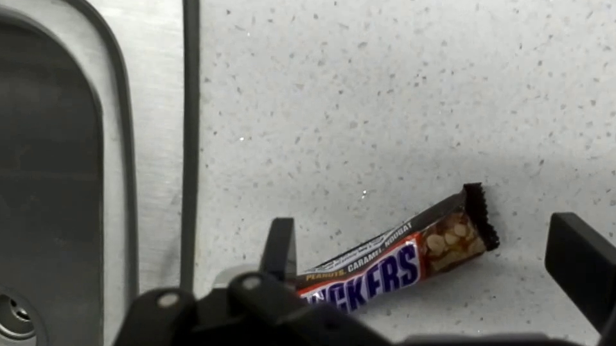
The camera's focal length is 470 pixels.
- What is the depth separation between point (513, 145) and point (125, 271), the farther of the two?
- roughly 0.037 metres
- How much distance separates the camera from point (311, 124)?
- roughly 0.227 metres
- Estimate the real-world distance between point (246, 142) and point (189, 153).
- roughly 0.029 metres
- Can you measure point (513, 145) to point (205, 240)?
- roughly 0.161 metres
